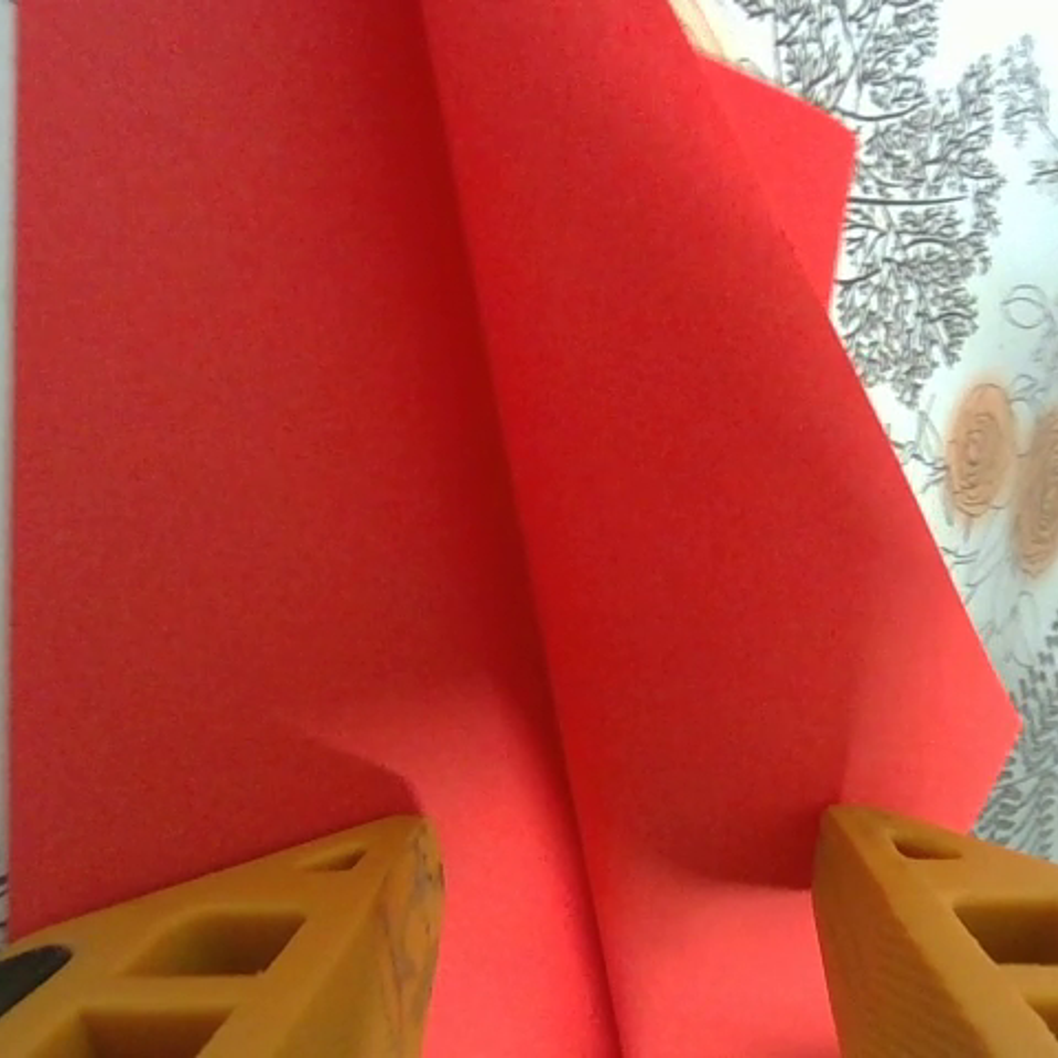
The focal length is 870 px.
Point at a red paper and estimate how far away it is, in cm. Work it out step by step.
Position in the image: (375, 274)
Edge pixels: (17, 524), (925, 530)
Span in pixels = sqrt((925 - 17)^2 + (530 - 524)^2) = 908 px
Physical span ≈ 7.8 cm
Depth = focal length * physical span / span in pixels = 870 * 7.8 / 908 = 7.5 cm
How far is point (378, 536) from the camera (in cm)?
8.0
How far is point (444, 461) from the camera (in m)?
0.08
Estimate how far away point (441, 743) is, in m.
0.09
